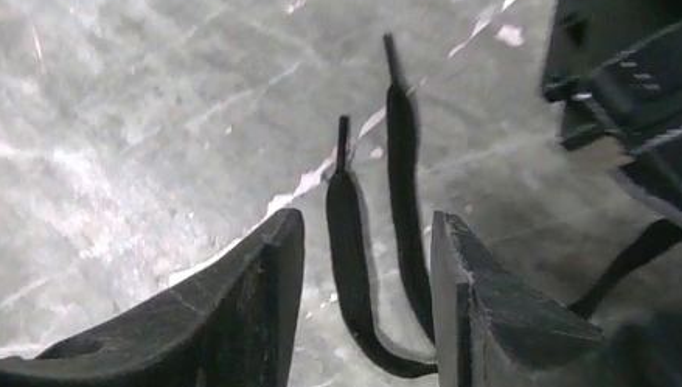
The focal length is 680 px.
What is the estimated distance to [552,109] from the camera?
0.723ft

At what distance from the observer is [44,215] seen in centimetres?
24.7

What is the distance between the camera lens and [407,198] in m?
0.23

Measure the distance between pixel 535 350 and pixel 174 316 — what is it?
0.05 m

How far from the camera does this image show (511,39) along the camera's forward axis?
0.22 metres

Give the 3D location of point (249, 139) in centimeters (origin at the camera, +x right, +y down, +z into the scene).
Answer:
(-3.1, -1.9, 23.6)

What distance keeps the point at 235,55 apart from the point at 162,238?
0.225 feet

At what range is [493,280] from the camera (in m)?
0.10

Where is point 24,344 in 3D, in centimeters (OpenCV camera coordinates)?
(-11.0, 5.2, 24.7)

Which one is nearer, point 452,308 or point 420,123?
point 452,308

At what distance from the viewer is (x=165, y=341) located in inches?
3.33

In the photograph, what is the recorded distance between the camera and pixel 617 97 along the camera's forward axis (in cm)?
10.7

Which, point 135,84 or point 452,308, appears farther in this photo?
point 135,84

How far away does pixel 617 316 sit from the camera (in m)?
0.22

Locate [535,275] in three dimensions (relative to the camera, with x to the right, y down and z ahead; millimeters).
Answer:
(65, 27, 221)

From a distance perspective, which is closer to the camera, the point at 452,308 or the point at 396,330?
the point at 452,308

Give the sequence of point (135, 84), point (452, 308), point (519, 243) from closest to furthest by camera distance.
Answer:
point (452, 308) → point (519, 243) → point (135, 84)

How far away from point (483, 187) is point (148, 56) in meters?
0.13

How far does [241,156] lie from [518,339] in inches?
6.71

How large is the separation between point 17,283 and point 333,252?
0.11 meters

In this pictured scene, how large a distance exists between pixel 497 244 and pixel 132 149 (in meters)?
0.13

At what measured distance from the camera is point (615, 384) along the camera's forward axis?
42 millimetres

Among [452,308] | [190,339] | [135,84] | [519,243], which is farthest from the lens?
[135,84]
